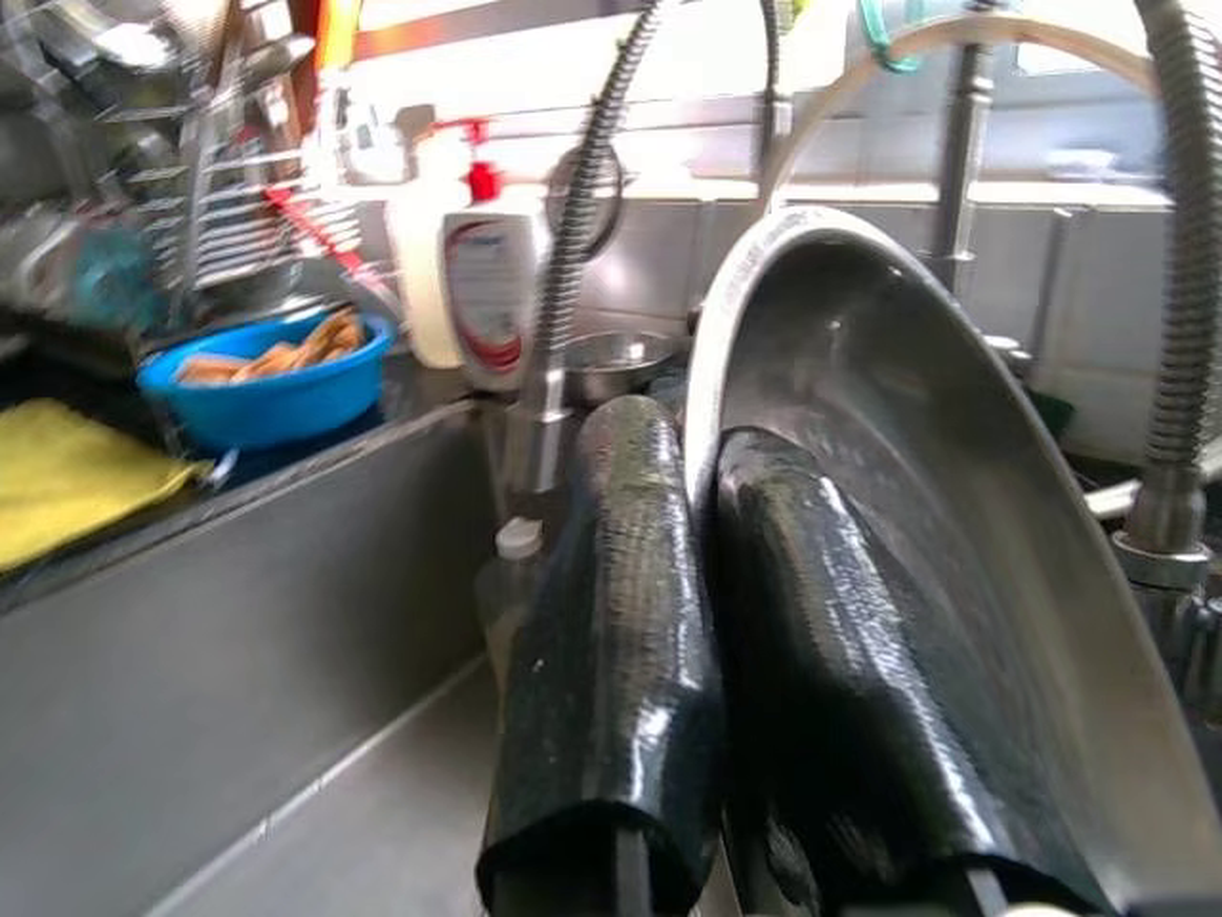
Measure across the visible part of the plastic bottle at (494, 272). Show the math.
Real size ≈ 15.8 cm
Edges: (494, 167), (494, 390)
Apparent size = 390 - 167 = 223 px
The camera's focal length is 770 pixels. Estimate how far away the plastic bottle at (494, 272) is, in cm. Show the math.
Depth = focal length * real size / apparent size = 770 * 15.8 / 223 = 54.6 cm
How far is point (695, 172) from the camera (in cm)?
54.0
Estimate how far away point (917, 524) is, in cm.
19.7
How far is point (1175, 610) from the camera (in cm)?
22.5
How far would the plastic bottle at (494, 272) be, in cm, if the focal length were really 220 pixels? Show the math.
Depth = focal length * real size / apparent size = 220 * 15.8 / 223 = 15.6 cm
